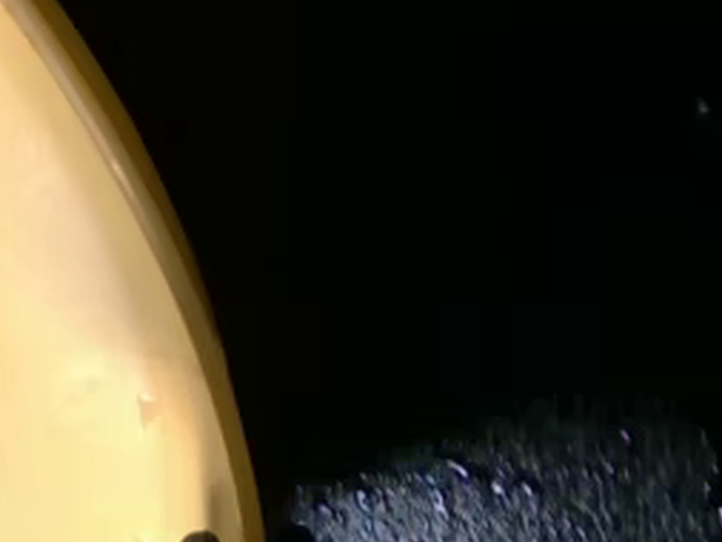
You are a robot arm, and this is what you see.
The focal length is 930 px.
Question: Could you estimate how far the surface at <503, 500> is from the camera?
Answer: That's 10.2 centimeters.

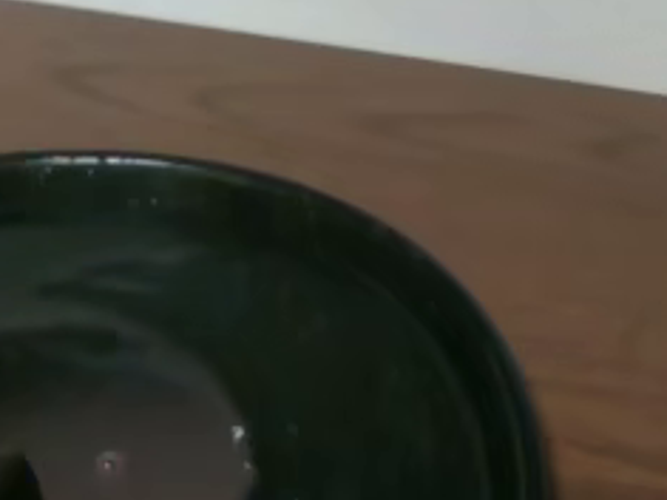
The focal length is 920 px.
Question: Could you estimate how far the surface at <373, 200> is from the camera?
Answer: That's 45.9 centimeters.

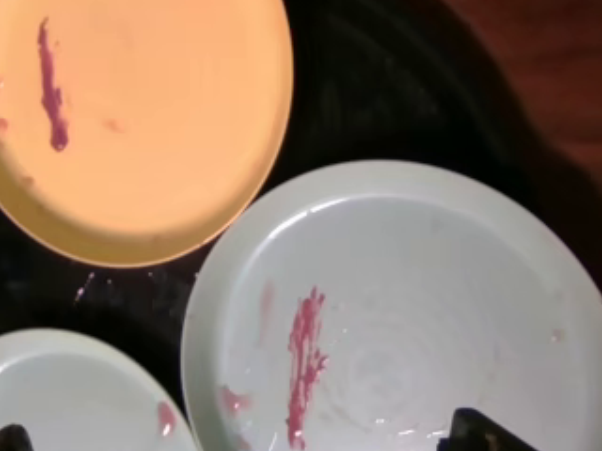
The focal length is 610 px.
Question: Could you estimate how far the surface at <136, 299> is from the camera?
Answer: That's 31.4 centimeters.

